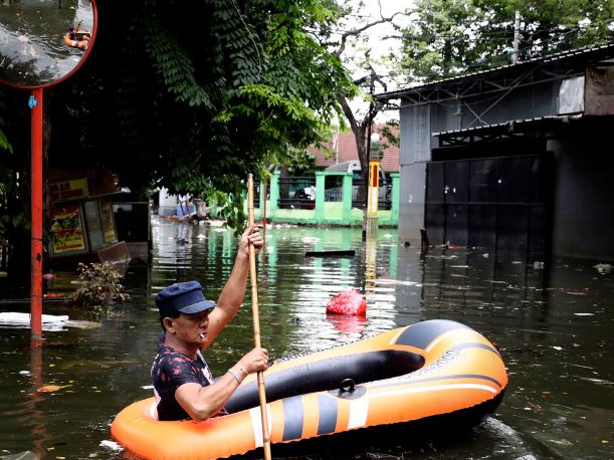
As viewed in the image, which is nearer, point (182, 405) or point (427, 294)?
point (182, 405)

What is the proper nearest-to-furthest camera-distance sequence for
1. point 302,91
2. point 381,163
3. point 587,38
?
point 302,91
point 587,38
point 381,163

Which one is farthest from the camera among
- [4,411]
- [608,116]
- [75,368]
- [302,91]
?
[608,116]

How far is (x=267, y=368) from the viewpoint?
4940mm

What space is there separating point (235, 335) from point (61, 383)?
8.50ft

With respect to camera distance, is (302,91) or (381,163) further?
(381,163)

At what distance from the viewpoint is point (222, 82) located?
11574 millimetres

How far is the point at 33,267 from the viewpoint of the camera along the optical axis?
760 centimetres

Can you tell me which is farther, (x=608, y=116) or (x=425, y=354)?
(x=608, y=116)

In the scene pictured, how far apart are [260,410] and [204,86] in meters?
7.70

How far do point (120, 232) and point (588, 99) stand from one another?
10189mm

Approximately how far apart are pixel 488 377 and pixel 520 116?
16281 millimetres

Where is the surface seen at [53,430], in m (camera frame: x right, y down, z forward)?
(-1.59, 1.26, 5.23)

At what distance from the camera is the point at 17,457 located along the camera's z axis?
4.67 metres

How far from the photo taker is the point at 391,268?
56.7ft

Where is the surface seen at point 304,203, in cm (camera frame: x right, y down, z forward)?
(-12, -121, 4002)

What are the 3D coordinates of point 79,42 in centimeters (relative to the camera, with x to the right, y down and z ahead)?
(-205, -170, 775)

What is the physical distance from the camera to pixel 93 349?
7.87 m

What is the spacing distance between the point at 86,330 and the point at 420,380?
479 centimetres

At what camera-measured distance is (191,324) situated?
14.9ft

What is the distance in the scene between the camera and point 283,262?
17924mm

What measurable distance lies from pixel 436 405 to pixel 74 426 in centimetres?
226

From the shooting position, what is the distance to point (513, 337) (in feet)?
29.6
